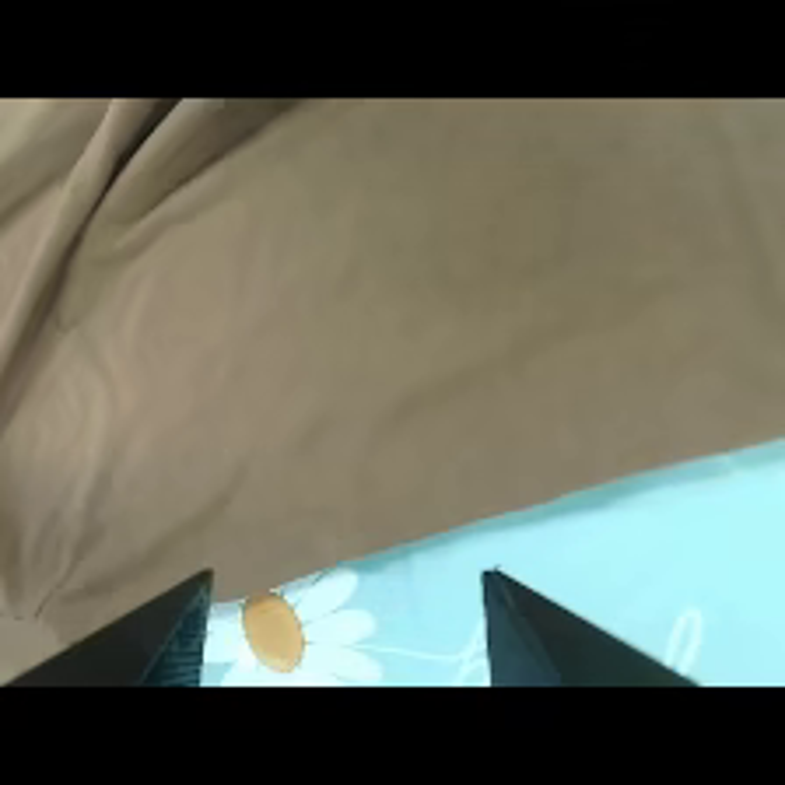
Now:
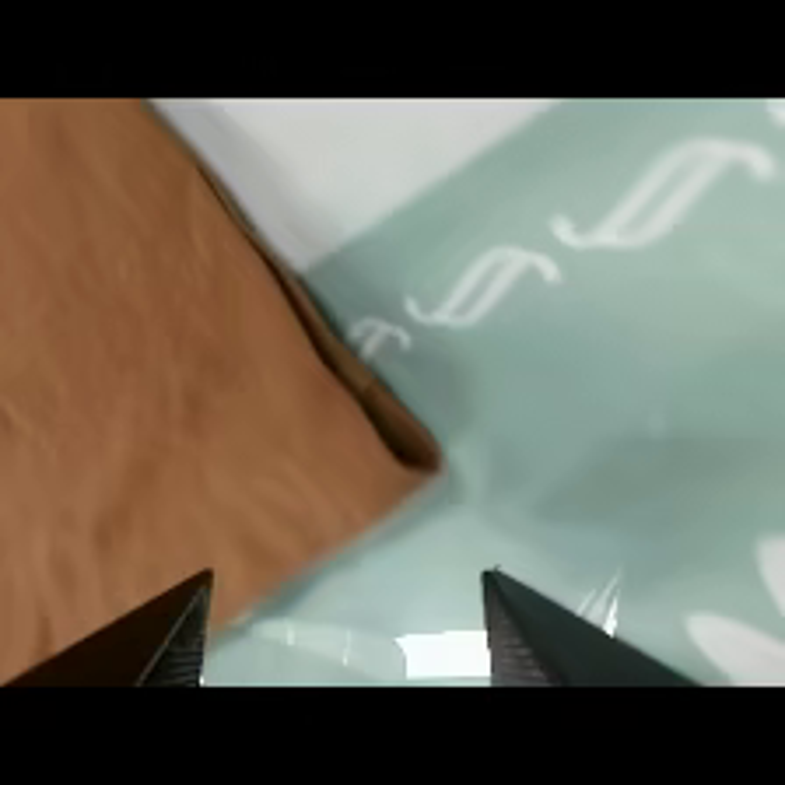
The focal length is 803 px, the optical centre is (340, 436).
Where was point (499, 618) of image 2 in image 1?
on the gripper
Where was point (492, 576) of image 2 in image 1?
on the gripper
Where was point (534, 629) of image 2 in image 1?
on the gripper
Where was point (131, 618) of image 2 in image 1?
on the gripper
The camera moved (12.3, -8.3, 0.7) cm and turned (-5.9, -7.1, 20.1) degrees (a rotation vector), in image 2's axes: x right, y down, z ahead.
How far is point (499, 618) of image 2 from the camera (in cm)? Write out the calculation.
In image 1: it moves with the camera, so can't triangulate
Depth by eye ≈ 18.1 cm
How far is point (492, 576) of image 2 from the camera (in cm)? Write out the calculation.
In image 1: it moves with the camera, so can't triangulate
Depth by eye ≈ 19.0 cm
